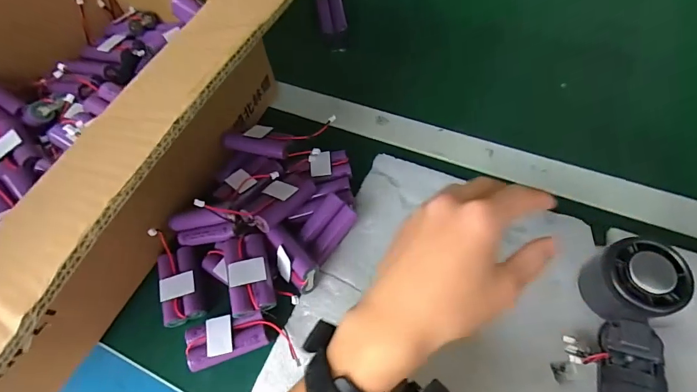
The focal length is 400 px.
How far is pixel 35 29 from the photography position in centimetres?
41.9

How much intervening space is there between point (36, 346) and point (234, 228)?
16.3 cm

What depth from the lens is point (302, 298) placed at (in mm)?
346

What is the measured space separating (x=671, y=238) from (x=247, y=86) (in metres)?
0.419

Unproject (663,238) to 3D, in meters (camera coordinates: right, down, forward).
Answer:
(0.271, 0.037, 0.344)

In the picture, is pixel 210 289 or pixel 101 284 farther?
pixel 210 289

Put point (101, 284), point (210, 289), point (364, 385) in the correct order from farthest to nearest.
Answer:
point (210, 289) > point (101, 284) > point (364, 385)

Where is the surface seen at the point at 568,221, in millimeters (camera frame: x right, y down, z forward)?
(202, 23, 366)

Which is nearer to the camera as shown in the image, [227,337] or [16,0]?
[227,337]

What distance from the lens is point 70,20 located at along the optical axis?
0.441 meters

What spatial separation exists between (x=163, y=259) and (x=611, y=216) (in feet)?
1.369

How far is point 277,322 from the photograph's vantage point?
33.8 centimetres

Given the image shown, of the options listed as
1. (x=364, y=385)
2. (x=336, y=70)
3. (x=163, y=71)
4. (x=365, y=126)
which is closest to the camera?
(x=364, y=385)

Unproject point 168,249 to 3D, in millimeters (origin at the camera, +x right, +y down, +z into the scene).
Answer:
(-168, 50, 370)

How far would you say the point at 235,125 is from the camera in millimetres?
420

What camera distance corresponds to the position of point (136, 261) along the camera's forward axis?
0.347 m

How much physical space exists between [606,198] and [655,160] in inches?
5.60

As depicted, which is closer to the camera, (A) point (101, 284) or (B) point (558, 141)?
(A) point (101, 284)

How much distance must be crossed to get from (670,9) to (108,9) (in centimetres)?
68.5

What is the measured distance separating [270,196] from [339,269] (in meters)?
0.090

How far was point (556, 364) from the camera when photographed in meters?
0.309

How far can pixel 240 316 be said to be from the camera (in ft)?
1.080

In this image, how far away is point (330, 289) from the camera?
34.8 cm
